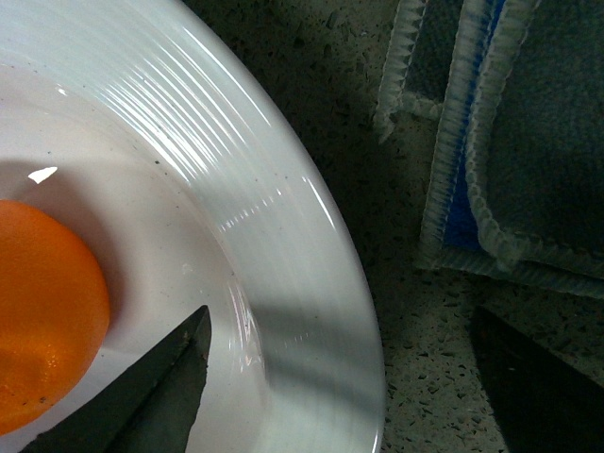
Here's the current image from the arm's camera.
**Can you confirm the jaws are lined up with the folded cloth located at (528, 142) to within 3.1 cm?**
No.

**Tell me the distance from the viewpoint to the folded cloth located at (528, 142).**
Approx. 7.8 cm.

